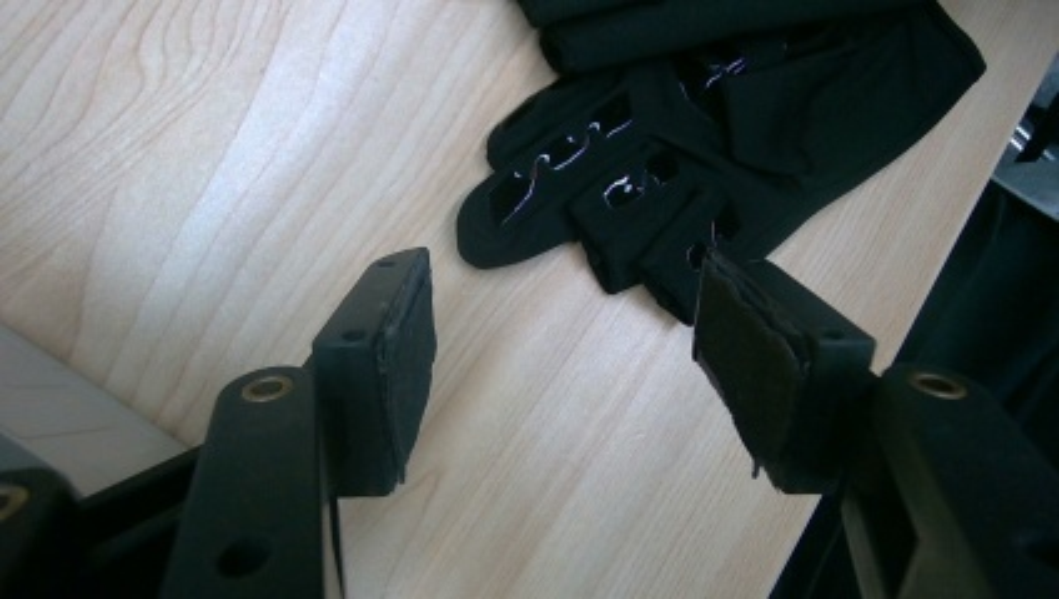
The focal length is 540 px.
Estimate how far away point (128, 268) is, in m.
0.166
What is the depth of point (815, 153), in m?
0.205
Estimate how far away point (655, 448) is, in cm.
19.1
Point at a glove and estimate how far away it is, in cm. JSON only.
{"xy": [670, 155], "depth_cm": 18.9}
